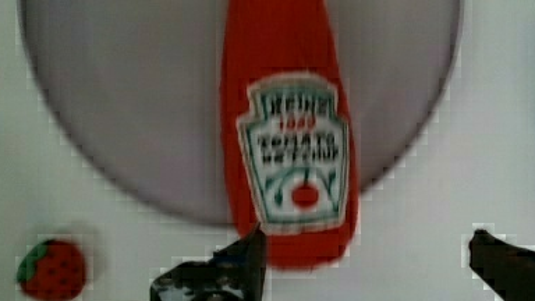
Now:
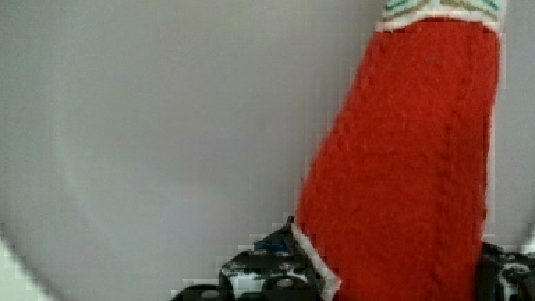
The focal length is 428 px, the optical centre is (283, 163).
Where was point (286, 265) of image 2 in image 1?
on the gripper
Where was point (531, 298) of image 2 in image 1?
on the gripper
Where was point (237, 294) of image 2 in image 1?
on the gripper
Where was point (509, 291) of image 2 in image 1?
on the gripper
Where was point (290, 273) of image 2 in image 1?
on the gripper
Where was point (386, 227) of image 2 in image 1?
out of view
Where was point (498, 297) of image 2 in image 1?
on the gripper
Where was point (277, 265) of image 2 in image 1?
on the gripper
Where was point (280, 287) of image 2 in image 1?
on the gripper
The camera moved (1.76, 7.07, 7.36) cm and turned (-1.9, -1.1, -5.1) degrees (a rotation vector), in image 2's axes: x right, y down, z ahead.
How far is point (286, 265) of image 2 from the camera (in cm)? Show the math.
In image 1: it moves with the camera, so can't triangulate
Depth by eye ≈ 12.5 cm
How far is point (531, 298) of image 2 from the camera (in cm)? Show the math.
In image 1: it moves with the camera, so can't triangulate
Depth by eye ≈ 10.4 cm
